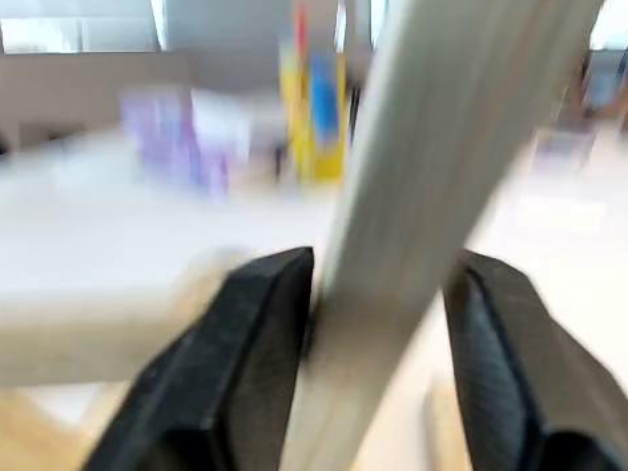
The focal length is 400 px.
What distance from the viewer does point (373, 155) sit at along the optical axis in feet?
0.21

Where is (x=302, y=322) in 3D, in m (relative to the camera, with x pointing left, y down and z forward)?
(0.002, 0.019, 0.087)

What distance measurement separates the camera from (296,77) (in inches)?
20.46

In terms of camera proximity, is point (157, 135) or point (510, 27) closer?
point (510, 27)

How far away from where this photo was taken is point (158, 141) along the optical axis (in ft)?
2.15

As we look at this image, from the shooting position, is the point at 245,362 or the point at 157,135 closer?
the point at 245,362

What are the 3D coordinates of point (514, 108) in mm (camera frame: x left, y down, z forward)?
(-30, -19, 58)

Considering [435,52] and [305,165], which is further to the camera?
[305,165]

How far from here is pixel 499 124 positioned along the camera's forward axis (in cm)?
5.9

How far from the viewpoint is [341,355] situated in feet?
0.29

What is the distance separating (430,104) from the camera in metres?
0.06

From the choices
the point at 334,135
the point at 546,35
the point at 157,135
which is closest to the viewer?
the point at 546,35

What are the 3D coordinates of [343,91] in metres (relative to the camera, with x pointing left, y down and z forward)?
(-0.039, -0.185, 0.521)

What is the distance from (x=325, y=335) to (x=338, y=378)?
0.046 feet

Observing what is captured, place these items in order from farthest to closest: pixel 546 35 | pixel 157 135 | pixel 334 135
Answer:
pixel 157 135
pixel 334 135
pixel 546 35

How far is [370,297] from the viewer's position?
7.7 cm

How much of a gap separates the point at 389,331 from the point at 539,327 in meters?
0.03

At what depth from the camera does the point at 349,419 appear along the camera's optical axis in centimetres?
10.0

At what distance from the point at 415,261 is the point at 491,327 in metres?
0.02

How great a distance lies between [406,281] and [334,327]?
1.9cm

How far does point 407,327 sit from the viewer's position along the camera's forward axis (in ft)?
0.26

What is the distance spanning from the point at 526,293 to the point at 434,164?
0.03 m

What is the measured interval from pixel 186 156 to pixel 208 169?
8.2 cm
